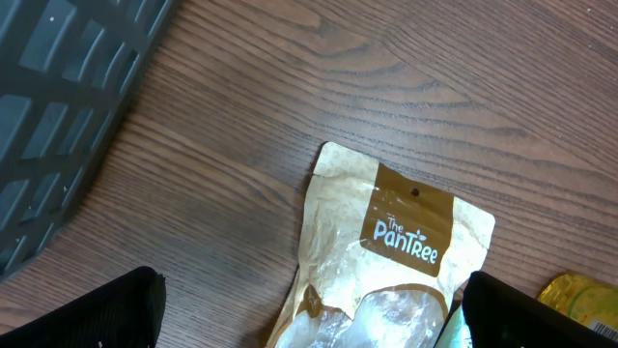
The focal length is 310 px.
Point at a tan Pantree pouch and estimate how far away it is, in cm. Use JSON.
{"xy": [396, 237], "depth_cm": 21.4}
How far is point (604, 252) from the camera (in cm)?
26.7
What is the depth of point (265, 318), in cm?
24.3
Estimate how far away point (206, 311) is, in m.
0.239
